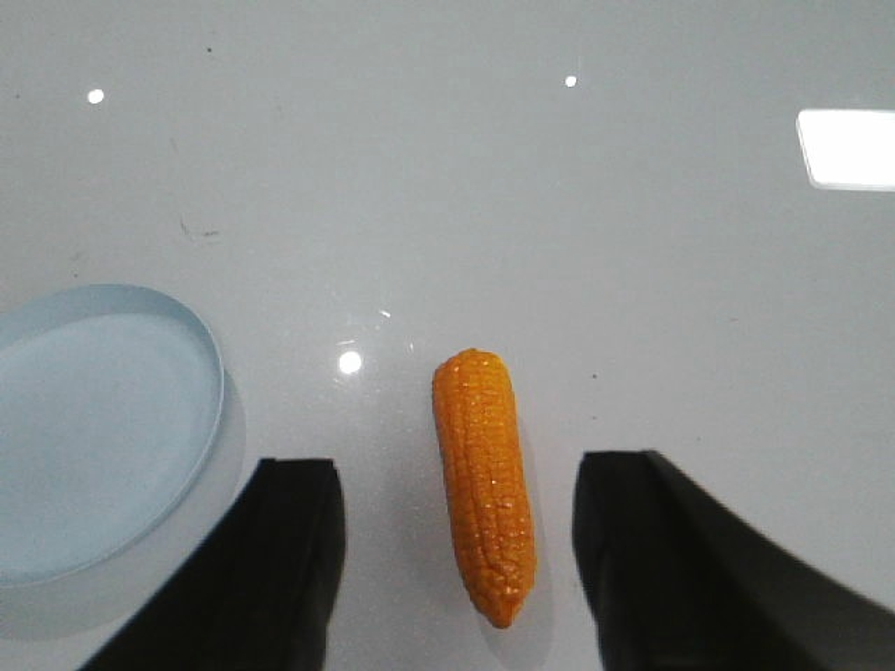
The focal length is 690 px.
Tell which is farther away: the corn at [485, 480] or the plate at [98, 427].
the plate
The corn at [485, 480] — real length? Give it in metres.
0.135 m
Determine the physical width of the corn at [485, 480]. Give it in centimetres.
3.9 cm
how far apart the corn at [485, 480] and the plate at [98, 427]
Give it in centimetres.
23.3 cm
